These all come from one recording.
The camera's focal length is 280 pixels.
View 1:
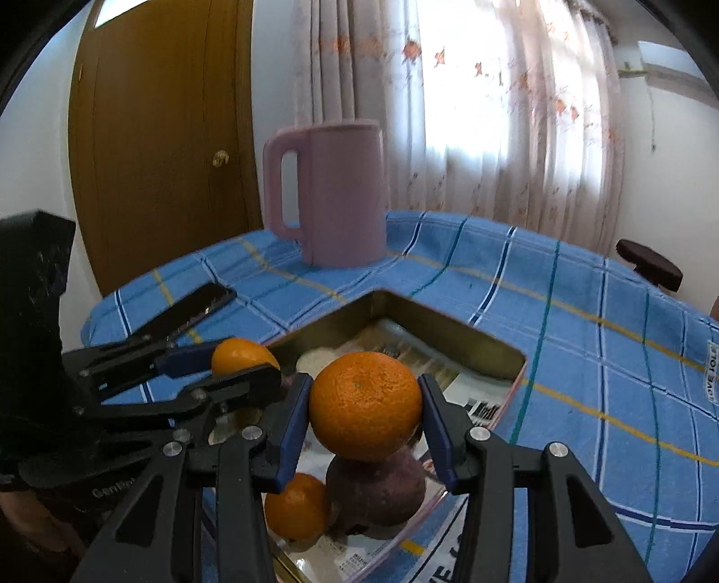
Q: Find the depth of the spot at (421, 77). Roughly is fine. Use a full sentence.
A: The camera is separated from the spot at (421, 77) by 74 centimeters.
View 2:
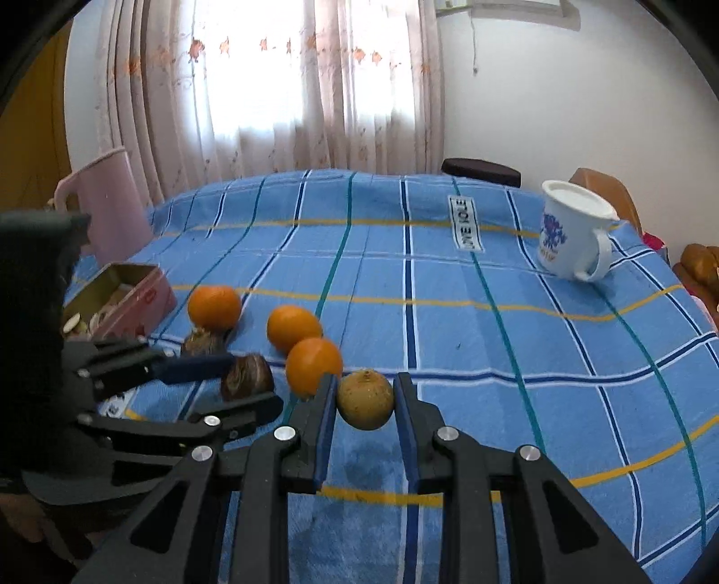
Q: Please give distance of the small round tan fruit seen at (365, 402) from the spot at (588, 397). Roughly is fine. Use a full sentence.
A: Measured point to point, the small round tan fruit seen at (365, 402) and the spot at (588, 397) are 17 centimeters apart.
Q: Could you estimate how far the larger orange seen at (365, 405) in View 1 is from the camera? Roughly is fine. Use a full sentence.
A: Looking through the camera, the larger orange seen at (365, 405) in View 1 is about 9 centimeters away.
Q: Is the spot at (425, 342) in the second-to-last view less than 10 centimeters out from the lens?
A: no
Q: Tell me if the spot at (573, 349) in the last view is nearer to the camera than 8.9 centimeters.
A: no
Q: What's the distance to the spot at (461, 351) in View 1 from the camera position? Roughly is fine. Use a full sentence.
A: The distance between the camera and the spot at (461, 351) in View 1 comes out to 21 centimeters.
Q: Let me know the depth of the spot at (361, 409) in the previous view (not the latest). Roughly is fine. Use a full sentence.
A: From the lens, the spot at (361, 409) in the previous view (not the latest) is about 9 centimeters away.
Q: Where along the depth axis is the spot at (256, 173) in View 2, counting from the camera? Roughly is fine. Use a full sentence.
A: The distance between the camera and the spot at (256, 173) in View 2 comes out to 113 centimeters.
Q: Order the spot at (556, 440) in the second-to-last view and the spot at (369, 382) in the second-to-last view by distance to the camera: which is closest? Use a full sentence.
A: Checking the spot at (556, 440) in the second-to-last view against the spot at (369, 382) in the second-to-last view, the one with less depth is the spot at (369, 382) in the second-to-last view.
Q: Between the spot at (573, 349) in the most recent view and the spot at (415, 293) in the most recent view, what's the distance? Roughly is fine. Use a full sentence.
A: The straight-line distance between the spot at (573, 349) in the most recent view and the spot at (415, 293) in the most recent view is 15 centimeters.
